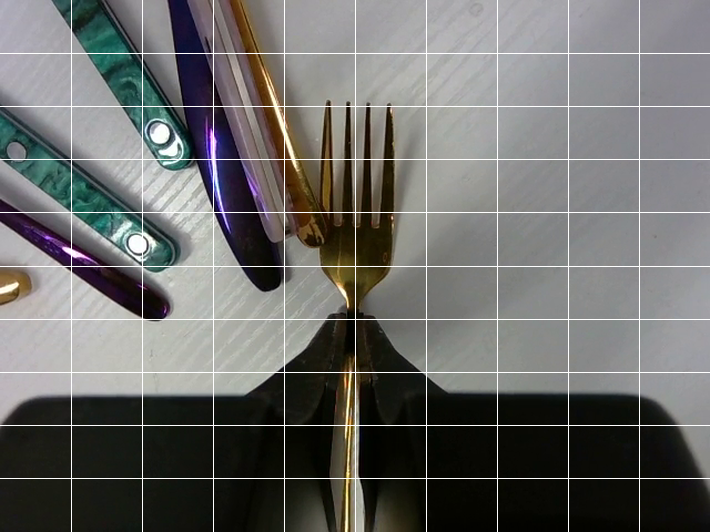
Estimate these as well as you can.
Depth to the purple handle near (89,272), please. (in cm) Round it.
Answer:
15 centimeters
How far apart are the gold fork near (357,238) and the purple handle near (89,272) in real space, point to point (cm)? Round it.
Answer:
9 centimeters
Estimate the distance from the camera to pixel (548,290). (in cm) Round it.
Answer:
14 centimeters
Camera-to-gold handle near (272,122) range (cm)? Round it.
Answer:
13 centimeters
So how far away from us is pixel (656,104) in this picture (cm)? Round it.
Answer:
13 centimeters
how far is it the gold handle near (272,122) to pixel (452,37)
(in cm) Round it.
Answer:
6 centimeters
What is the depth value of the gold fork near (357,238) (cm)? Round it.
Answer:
14 centimeters
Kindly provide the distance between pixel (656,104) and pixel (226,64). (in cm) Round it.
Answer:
13 centimeters
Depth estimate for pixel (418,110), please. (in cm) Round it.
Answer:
13 centimeters
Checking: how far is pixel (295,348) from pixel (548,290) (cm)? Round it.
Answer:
9 centimeters
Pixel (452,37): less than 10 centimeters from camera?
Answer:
no
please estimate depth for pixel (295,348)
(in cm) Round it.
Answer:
15 centimeters
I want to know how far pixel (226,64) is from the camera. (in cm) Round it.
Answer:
12 centimeters
